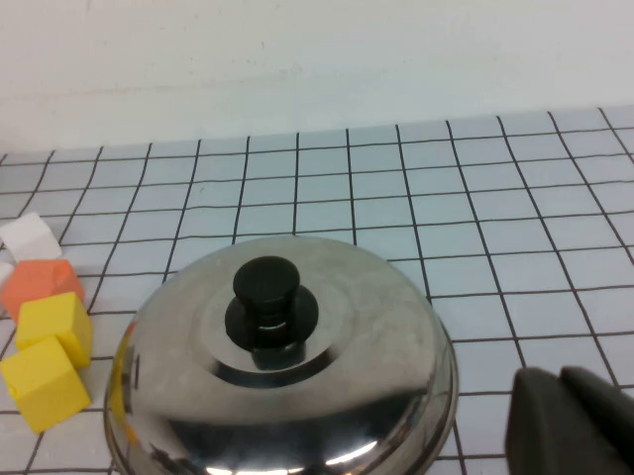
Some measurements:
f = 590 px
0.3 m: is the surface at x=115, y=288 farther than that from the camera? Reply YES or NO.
YES

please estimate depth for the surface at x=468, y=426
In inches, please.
14.6

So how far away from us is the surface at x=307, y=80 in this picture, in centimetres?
58.1

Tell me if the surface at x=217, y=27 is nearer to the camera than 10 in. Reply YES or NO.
NO

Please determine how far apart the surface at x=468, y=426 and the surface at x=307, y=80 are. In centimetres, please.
35.8

